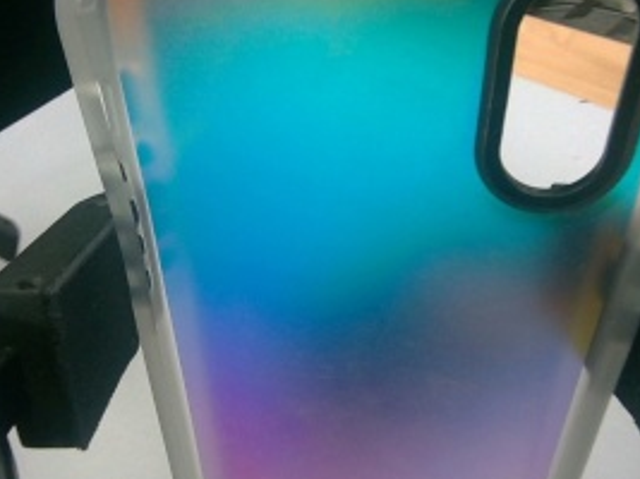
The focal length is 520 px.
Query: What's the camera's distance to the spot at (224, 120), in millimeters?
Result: 68 millimeters
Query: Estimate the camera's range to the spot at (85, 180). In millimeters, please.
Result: 423 millimeters
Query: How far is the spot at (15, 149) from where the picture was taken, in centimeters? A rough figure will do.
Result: 47 centimeters
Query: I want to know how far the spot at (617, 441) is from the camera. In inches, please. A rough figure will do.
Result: 9 inches
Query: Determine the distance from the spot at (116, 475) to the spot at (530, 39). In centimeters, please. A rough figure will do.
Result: 45 centimeters
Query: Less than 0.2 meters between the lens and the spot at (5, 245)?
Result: No
